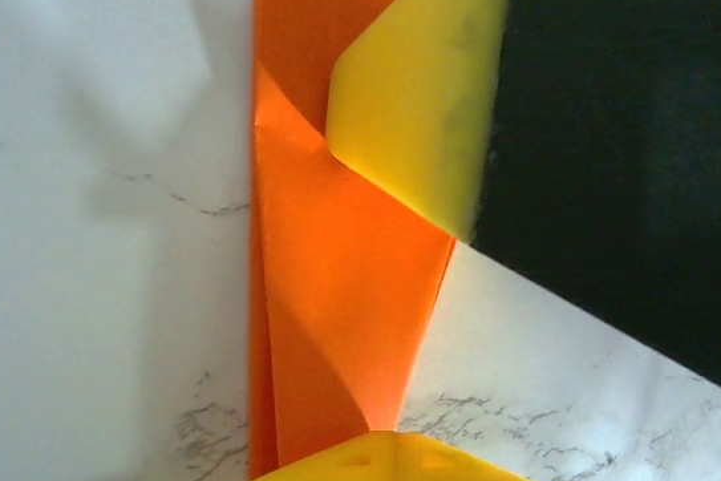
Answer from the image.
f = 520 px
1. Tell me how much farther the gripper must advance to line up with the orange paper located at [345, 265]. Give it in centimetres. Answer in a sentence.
The axial distance from the jaws to the orange paper located at [345, 265] is 1.3 centimetres.
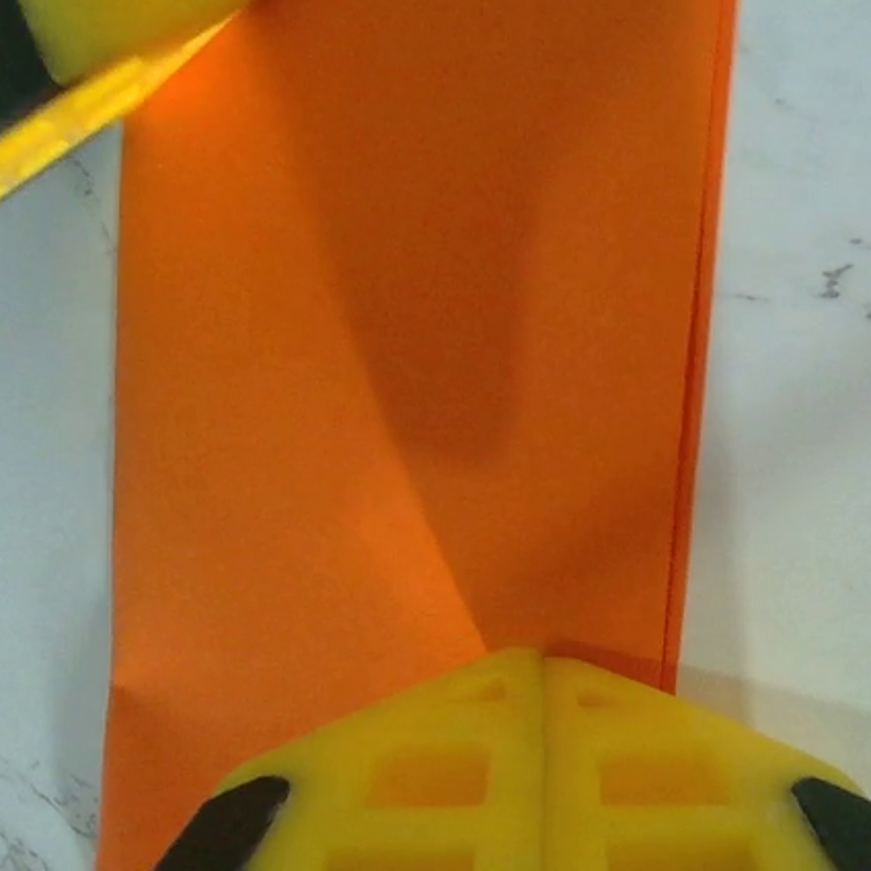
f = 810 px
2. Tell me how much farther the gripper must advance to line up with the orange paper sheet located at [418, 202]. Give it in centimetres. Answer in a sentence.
The axial distance from the jaws to the orange paper sheet located at [418, 202] is 1.6 centimetres.
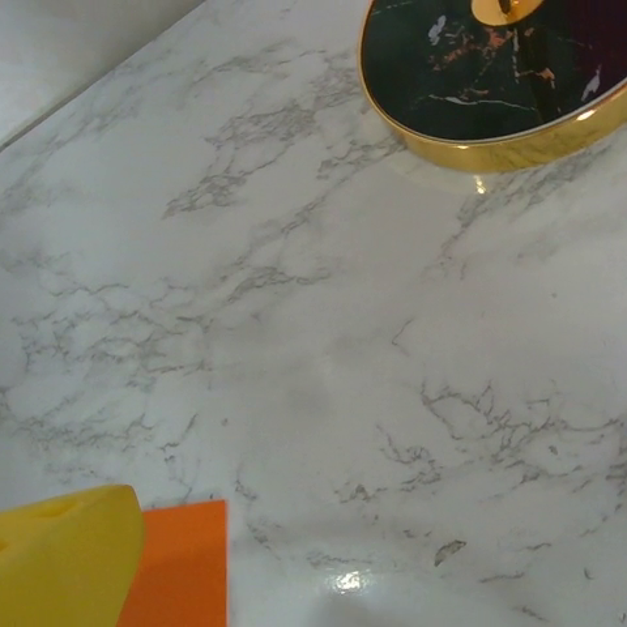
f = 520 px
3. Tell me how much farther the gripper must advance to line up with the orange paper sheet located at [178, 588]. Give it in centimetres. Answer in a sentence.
The axial distance from the jaws to the orange paper sheet located at [178, 588] is 9.4 centimetres.
